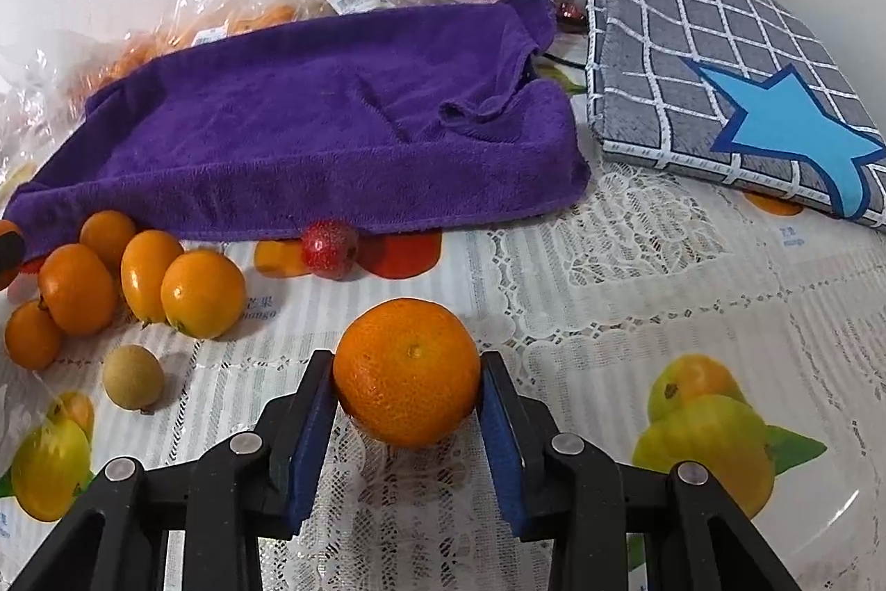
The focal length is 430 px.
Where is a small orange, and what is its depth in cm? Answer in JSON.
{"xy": [407, 362], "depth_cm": 10.2}
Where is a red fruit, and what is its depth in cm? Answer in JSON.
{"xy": [330, 243], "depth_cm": 15.8}
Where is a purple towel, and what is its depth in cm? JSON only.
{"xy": [392, 120], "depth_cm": 22.9}
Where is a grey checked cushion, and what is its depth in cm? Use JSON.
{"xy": [662, 7], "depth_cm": 24.6}
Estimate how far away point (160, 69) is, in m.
0.33
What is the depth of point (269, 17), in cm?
35.7
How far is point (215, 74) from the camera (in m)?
0.33
